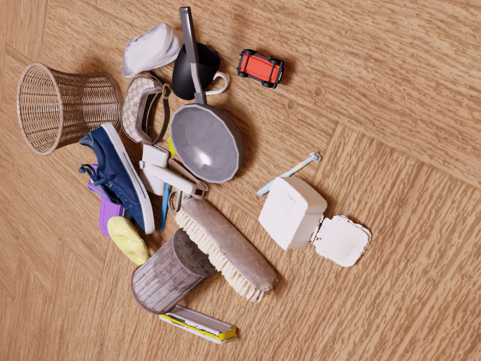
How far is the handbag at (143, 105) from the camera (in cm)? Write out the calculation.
Edges: (148, 71), (148, 145)
Real size parallel to the image plane ≈ 17.1 cm
Size in the image = 145 − 71 = 74 px
Focal length ≈ 470 px
Distance = focal length × real size / size in the image = 470 × 17.1 / 74 = 108.6 cm
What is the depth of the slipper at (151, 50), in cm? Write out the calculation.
Edges: (121, 65), (181, 34)
Real size parallel to the image plane ≈ 15.2 cm
Size in the image = √((181 − 121)² + (65 − 34)²) = 68 px
Distance = focal length × real size / size in the image = 470 × 15.2 / 68 = 105.1 cm
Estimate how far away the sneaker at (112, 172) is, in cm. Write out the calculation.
Edges: (94, 129), (147, 234)
Real size parallel to the image plane ≈ 28.6 cm
Size in the image = √((147 − 94)² + (234 − 129)²) = 118 px
Distance = focal length × real size / size in the image = 470 × 28.6 / 118 = 113.9 cm
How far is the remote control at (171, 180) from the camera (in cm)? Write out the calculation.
Edges: (147, 166), (202, 195)
Real size parallel to the image plane ≈ 14.0 cm
Size in the image = √((202 − 147)² + (195 − 166)²) = 62 px
Distance = focal length × real size / size in the image = 470 × 14.0 / 62 = 106.1 cm
